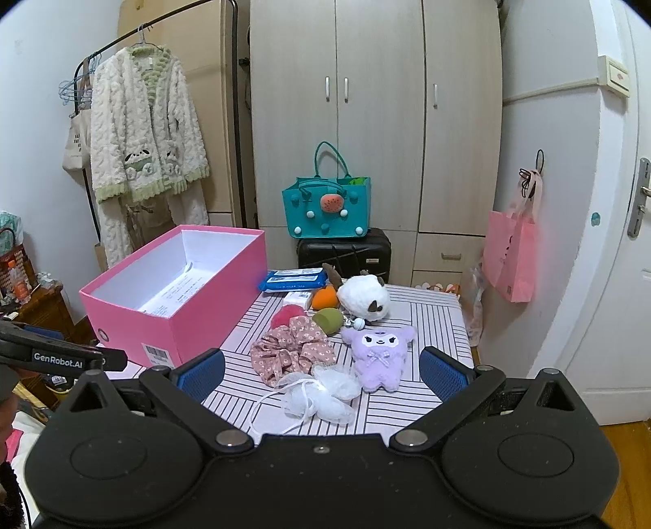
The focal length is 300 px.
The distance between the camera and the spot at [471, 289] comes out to 121.4 cm.
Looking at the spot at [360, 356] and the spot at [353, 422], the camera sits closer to the spot at [353, 422].
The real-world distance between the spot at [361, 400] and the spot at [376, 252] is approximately 78.9 cm.
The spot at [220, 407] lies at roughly 32.4 cm from the camera.
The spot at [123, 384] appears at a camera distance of 8.1 cm.
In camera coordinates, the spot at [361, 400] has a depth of 33.9 cm.
